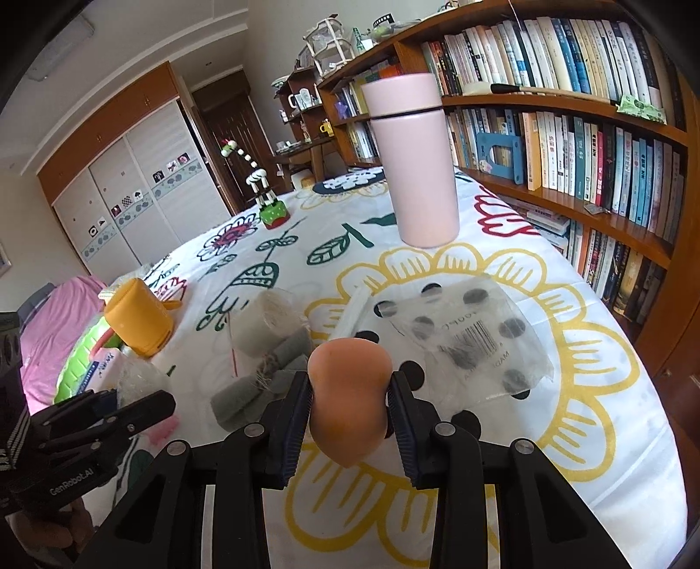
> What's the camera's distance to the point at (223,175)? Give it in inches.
~121in
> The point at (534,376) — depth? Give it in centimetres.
~13cm
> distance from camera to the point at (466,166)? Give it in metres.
~0.76m
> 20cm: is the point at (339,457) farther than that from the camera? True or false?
False
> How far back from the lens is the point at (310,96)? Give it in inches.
~57in
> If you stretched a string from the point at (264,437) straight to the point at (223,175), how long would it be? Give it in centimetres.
~393cm
